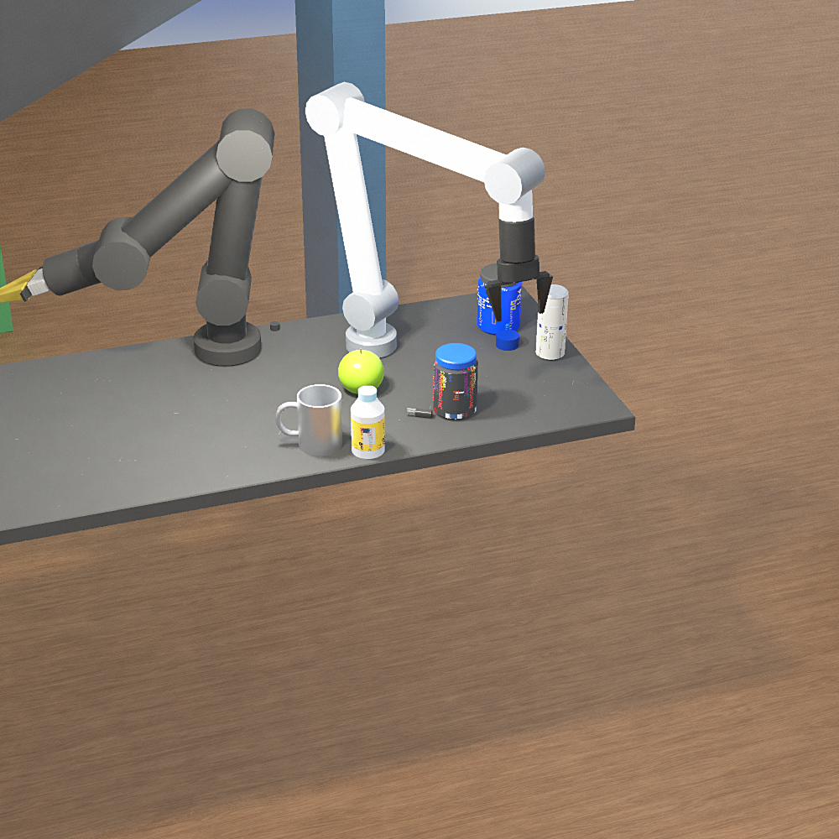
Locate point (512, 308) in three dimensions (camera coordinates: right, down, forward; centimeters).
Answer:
(17.3, -20.8, 286.2)

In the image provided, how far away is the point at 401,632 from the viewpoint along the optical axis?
3.45m

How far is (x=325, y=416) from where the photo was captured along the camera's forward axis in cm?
249.7

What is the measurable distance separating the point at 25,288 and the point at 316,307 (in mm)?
1883

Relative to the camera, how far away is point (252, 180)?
260.4 cm

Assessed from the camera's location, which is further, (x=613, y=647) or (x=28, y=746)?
(x=613, y=647)

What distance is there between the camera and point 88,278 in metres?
2.67

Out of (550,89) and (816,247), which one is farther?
(550,89)

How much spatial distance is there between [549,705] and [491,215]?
249.8 centimetres

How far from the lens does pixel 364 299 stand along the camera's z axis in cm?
274.9

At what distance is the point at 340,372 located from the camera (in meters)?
2.68

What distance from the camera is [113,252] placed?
2.62 metres

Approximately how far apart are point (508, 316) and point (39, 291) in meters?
0.85

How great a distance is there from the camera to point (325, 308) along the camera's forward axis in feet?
14.51

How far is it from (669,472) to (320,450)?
1.69 meters

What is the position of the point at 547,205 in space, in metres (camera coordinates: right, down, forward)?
(0.455, -0.759, 5.442)

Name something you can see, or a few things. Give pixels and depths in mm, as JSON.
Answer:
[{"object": "plug", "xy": [419, 412], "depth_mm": 2634}, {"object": "mug", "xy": [316, 419], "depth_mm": 2499}]

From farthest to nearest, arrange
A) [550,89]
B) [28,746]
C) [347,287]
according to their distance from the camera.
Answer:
[550,89] > [347,287] > [28,746]
